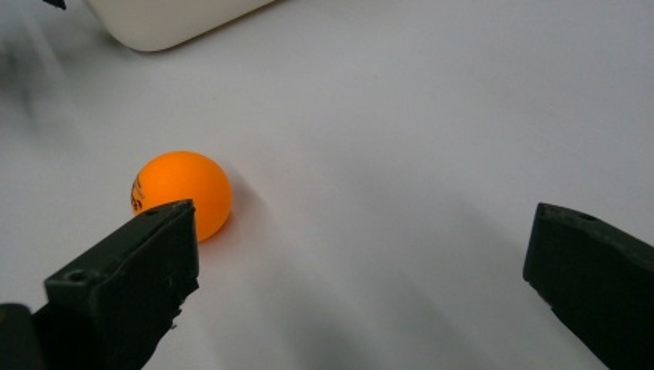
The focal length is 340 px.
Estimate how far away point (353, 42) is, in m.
0.241
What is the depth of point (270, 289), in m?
0.138
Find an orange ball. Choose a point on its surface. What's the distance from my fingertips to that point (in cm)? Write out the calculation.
Where the fingertips would meet: pixel (352, 204), depth ≈ 11.2 cm
Orange ball: pixel (181, 176), depth ≈ 13.2 cm
Forward = object depth - fingertip depth = 13.2 - 11.2 = 2.0 cm
Right of the fingertips ≈ -6.6 cm
Down from the fingertips ≈ -1.0 cm
Total distance = √(forward² + right² + down²) = √(2.0² + (-6.6)² + (-1.0)²) = 7.0 cm
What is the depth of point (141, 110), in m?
0.217
